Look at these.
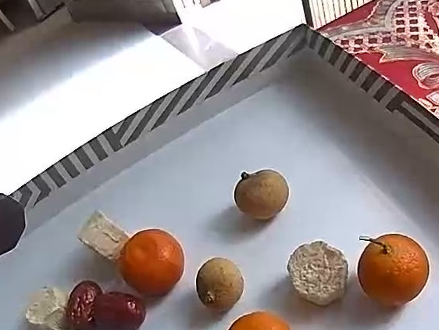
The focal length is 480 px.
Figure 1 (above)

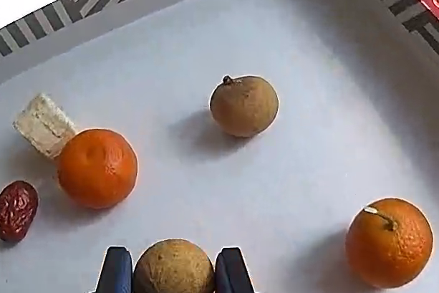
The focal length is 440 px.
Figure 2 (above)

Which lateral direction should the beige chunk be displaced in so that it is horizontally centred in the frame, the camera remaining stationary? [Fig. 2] Right.
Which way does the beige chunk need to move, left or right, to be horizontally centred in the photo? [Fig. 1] Left.
